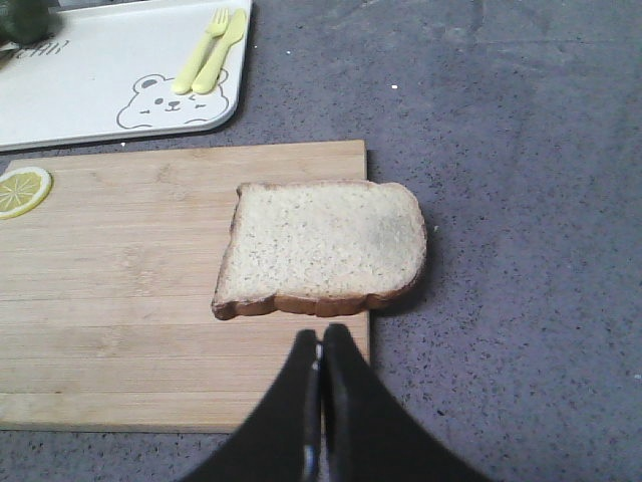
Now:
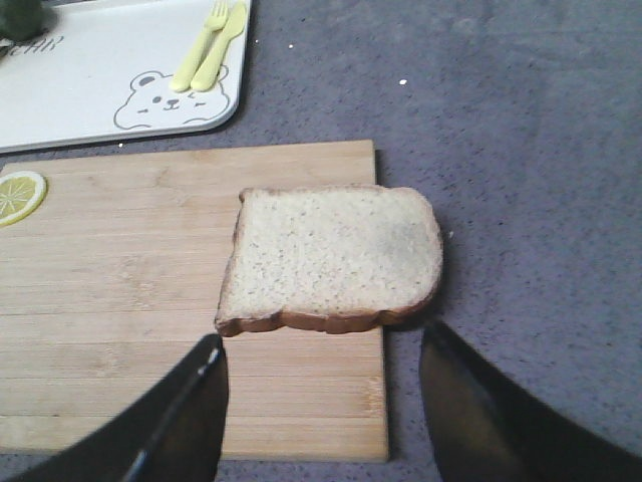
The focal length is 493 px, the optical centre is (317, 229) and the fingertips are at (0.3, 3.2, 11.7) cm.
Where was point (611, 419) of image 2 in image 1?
[577, 394]
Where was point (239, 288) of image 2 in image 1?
[235, 274]
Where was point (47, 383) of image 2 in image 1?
[50, 362]
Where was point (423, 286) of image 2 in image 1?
[408, 272]
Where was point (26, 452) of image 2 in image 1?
[27, 427]
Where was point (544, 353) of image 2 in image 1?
[518, 336]
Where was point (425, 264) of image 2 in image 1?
[410, 252]
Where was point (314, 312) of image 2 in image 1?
[305, 296]
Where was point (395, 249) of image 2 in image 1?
[383, 239]
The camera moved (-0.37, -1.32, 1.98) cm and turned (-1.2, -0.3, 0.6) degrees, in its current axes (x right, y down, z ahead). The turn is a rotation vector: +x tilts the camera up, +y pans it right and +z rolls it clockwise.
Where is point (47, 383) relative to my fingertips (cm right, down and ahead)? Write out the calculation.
Match in image 1: (50, 362)
Lens distortion: small
With the camera's turn undone = (50, 362) rotated by (1.2, 0.3, -0.6) degrees = (56, 353)
Parallax in y = 353 - 383 = -30 px
Pixels from centre = 353 - 229 = 124 px
Depth = (focal length × move down - pixels from centre × move ahead) / parallax = (493 × (-1.32) - 124 × 1.98) / (-30) = (-650.76 - 245.52) / (-30) = -896.28 / (-30) = 29.9 cm
Right of the camera ≈ -16.2 cm
Down from the camera ≈ 9.2 cm
Offset = (right, down, depth) - fingertips = (-16.2, 9.2, 29.9) - (0.3, 3.2, 11.7) = (-16.5, 6.0, 18.2) cm
Between the fingers? no
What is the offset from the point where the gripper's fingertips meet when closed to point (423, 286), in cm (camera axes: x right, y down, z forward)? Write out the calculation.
Match in image 1: (408, 272)
Lens distortion: small
With the camera's turn undone = (408, 272) rotated by (1.2, 0.3, -0.6) degrees = (411, 261)
Parallax in y = 261 - 286 = -25 px
Pixels from centre = 261 - 229 = 32 px
Depth = (focal length × move down - pixels from centre × move ahead) / parallax = (493 × (-1.32) - 32 × 1.98) / (-25) = (-650.76 - 63.36) / (-25) = -714.12 / (-25) = 28.6 cm
Right of the camera = (x - centre x) × depth / focal length = (423 - 317) × 28.6 / 493 = 6.1 cm
Down from the camera = (y - centre y) × depth / focal length = (286 - 229) × 28.6 / 493 = 3.3 cm
Offset = (right, down, depth) - fingertips = (6.1, 3.3, 28.6) - (0.3, 3.2, 11.7) = (5.8, 0.1, 16.9) cm
Between the fingers? no
